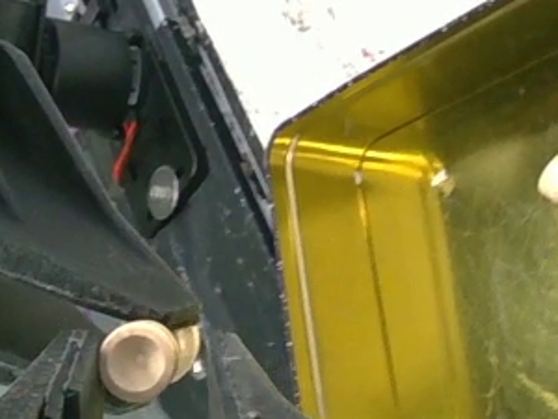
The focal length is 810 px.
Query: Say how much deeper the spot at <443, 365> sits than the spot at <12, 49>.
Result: 12 cm
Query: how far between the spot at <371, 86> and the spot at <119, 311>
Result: 16 cm
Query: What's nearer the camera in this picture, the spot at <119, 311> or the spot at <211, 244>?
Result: the spot at <119, 311>
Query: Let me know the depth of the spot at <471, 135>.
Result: 30 cm
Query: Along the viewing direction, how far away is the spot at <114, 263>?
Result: 15 cm
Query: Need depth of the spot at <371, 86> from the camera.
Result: 28 cm
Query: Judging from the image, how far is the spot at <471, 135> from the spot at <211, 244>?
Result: 17 cm
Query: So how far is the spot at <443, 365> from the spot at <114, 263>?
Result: 18 cm
